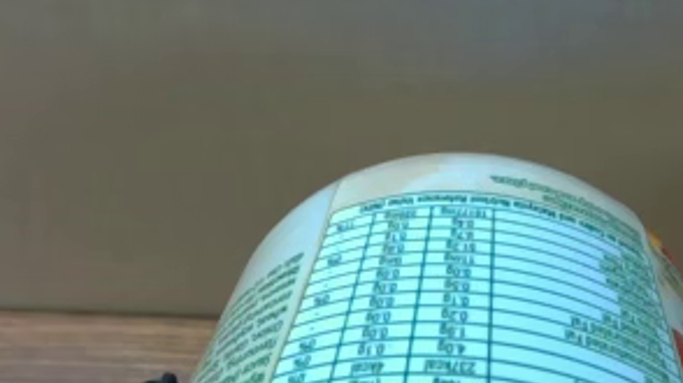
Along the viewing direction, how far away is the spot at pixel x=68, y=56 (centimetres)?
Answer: around 23.1 centimetres
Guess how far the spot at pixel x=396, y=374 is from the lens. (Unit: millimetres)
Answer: around 66 millimetres
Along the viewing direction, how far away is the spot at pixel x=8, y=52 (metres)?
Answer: around 0.235 metres
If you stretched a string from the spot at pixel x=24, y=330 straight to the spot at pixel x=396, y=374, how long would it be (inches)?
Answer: around 13.0 inches
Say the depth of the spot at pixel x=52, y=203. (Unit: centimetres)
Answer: around 29.2 centimetres
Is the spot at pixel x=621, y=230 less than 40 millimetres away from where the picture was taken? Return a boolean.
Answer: false
